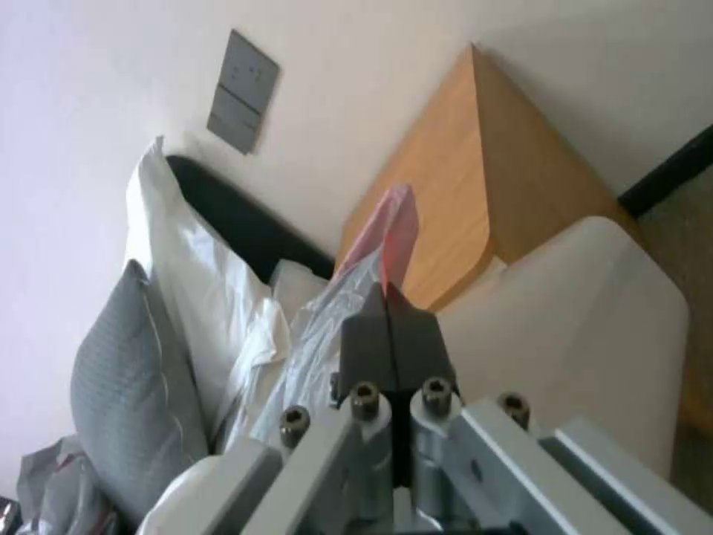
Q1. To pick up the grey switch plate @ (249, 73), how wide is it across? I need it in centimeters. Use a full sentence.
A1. To fit around the grey switch plate @ (249, 73), the fingers should spread 9.9 centimeters.

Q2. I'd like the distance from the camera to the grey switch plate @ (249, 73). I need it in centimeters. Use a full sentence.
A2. The grey switch plate @ (249, 73) lies at roughly 65.4 centimeters from the camera.

